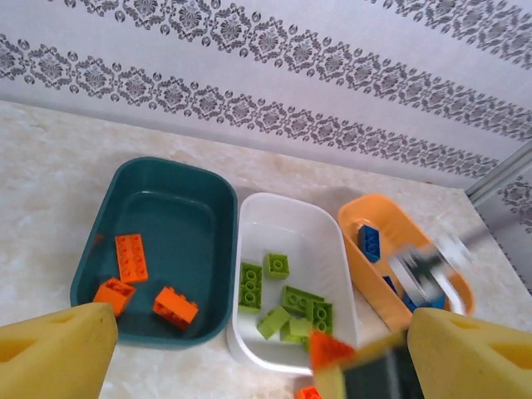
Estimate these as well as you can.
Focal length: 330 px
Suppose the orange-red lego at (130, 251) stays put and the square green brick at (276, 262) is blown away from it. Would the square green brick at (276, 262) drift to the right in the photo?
yes
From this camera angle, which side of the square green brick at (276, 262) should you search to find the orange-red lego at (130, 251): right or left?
left
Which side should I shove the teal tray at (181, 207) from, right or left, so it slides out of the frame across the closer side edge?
right
